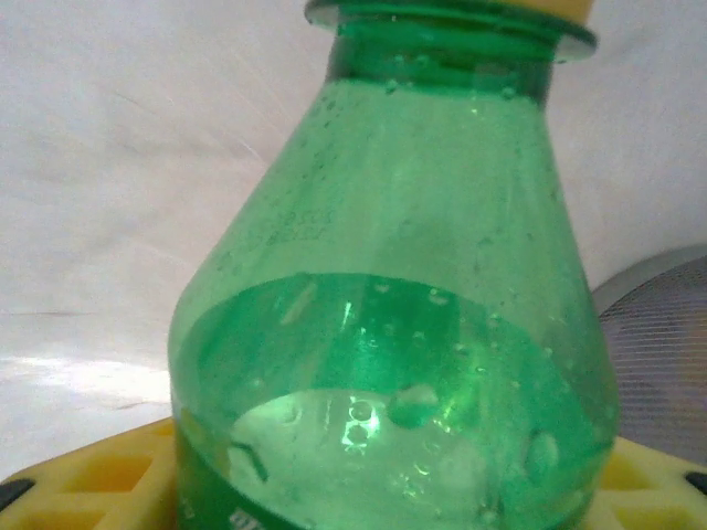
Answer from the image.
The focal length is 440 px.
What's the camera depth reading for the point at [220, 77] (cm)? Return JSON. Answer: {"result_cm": 18.1}
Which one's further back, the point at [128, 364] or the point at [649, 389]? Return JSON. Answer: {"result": "point at [128, 364]"}
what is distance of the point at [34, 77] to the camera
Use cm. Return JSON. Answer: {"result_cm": 17.3}
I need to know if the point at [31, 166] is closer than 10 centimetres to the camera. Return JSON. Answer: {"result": false}
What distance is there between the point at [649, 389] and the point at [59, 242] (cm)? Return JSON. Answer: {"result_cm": 25.6}
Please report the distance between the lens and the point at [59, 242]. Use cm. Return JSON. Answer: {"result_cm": 19.0}
